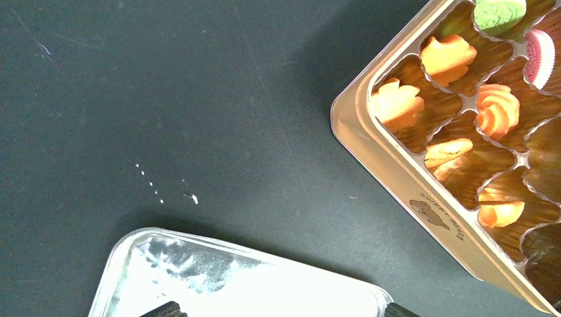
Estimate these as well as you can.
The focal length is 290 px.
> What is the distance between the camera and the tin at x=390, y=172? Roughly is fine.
Depth: 7 inches.
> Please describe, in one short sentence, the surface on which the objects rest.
The objects rest on a dark, flat surface with light scratches and a few small white marks.
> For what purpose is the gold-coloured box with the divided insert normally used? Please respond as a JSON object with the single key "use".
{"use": "holding small items in separate compartments"}
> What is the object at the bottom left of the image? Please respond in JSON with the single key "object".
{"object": "shiny silver tray or lid with rounded corners"}
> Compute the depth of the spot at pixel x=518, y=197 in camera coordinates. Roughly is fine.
7 inches, roughly.
